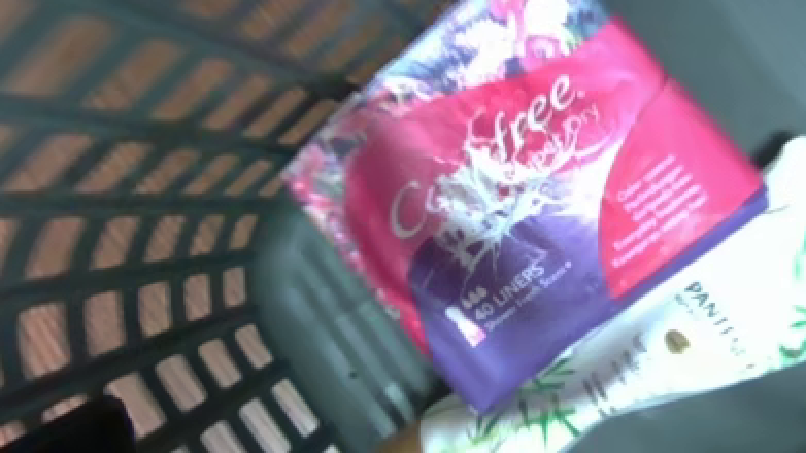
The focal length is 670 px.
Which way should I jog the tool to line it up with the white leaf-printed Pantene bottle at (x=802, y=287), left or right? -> right
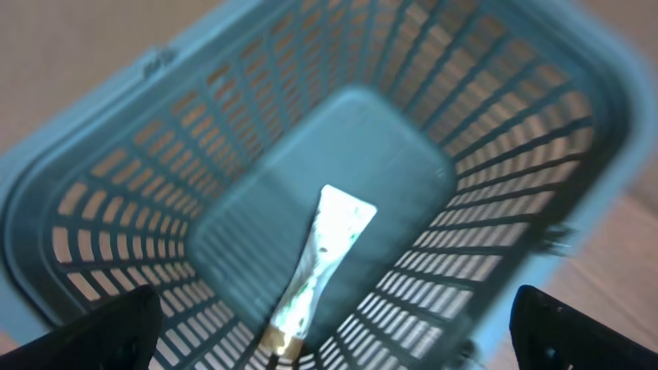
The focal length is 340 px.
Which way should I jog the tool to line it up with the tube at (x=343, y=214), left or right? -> right
